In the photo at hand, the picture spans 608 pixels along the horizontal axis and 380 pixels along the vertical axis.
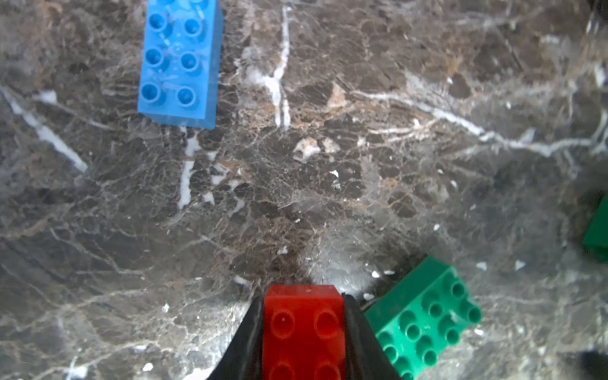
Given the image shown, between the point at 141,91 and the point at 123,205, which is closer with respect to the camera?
the point at 141,91

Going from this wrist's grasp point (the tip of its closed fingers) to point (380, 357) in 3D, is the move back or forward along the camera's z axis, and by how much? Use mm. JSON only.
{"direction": "back", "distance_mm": 34}

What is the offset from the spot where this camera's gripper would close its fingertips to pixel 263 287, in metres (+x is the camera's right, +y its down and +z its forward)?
(-0.021, 0.007, 0.031)

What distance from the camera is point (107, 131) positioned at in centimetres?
11.9

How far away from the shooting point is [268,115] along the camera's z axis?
129 millimetres

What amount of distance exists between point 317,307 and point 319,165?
75mm

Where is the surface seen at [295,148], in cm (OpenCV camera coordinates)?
(-0.2, -2.1, 13.1)

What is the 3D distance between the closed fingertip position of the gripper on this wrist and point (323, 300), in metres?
0.019

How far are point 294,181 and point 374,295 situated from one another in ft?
0.275

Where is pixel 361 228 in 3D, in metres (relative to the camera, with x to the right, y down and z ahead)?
(0.039, 0.026, 0.134)

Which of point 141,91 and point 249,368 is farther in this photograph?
point 141,91

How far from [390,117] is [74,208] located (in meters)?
0.191

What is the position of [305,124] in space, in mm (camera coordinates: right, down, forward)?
(4, -35, 132)

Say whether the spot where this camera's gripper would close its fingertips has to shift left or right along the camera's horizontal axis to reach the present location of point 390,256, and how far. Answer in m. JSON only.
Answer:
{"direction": "right", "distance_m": 0.058}

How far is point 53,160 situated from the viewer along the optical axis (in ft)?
0.379

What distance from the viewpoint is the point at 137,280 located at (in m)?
0.119

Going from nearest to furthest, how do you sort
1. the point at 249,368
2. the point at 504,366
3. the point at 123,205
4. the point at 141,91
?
the point at 249,368, the point at 141,91, the point at 123,205, the point at 504,366

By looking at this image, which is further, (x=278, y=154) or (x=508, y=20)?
(x=508, y=20)

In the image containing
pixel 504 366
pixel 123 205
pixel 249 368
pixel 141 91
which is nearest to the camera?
pixel 249 368

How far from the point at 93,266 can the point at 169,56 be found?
0.370 feet

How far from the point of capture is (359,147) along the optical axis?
135 mm

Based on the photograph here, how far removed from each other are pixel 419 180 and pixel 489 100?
7.4cm

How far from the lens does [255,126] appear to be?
0.128 m

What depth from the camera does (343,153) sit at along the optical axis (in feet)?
0.439

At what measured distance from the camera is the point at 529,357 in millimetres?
144

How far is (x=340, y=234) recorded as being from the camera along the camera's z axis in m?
0.132

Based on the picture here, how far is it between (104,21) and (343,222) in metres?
0.176
